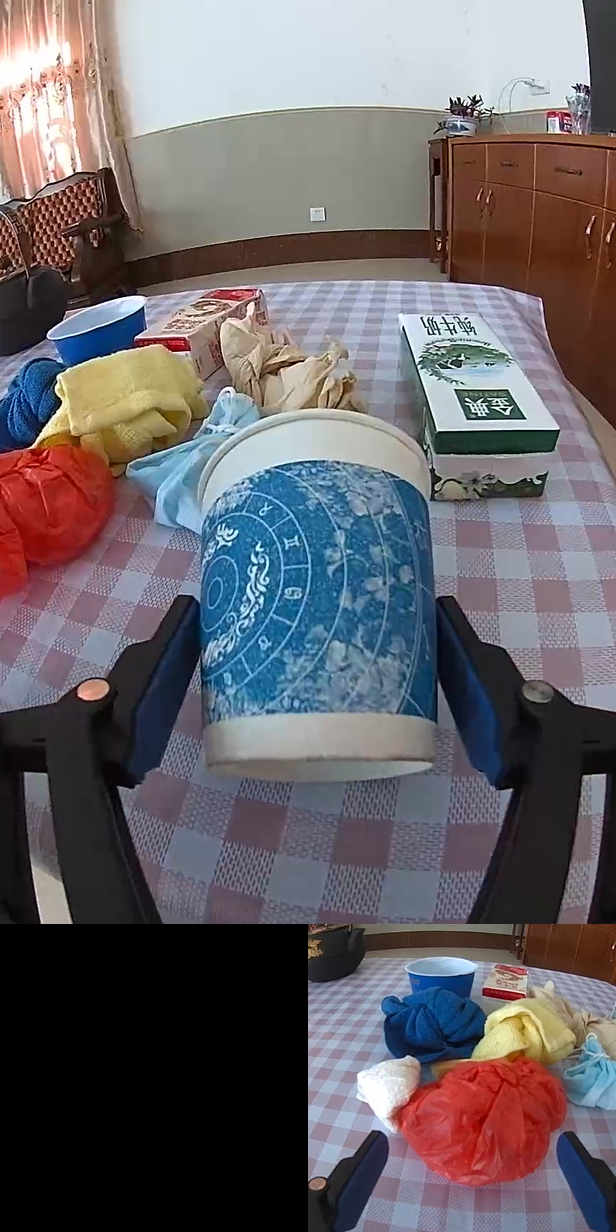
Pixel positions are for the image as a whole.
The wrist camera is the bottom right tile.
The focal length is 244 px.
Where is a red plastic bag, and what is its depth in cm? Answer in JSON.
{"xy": [485, 1120], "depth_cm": 11.4}
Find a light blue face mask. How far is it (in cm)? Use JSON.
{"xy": [601, 1080], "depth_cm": 16.8}
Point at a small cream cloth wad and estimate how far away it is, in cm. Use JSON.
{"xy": [390, 1084], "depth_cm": 13.2}
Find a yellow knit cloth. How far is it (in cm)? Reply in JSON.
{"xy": [525, 1032], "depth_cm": 17.3}
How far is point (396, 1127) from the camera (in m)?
0.13
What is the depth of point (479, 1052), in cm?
17.8
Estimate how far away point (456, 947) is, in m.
2.40
